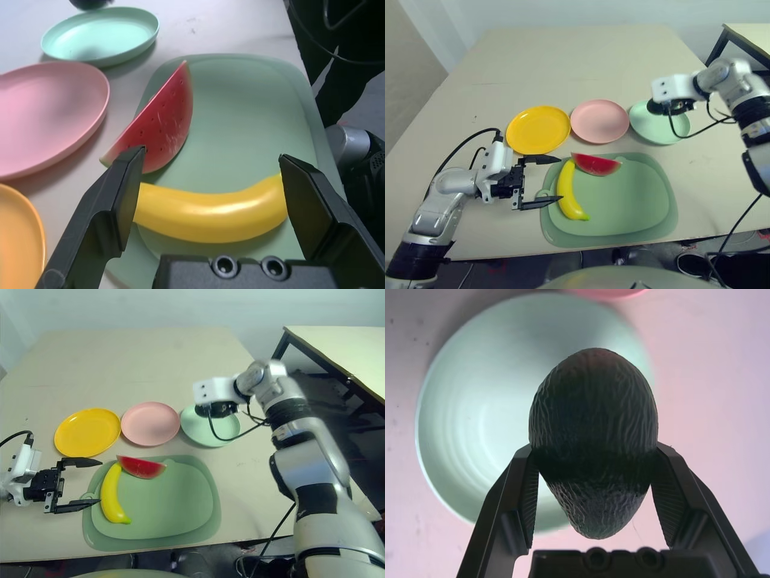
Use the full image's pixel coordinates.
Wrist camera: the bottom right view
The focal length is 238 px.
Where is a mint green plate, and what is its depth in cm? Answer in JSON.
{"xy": [476, 427], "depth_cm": 16.5}
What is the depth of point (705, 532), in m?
0.079
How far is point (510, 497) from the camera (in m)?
0.085
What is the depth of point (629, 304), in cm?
17.2
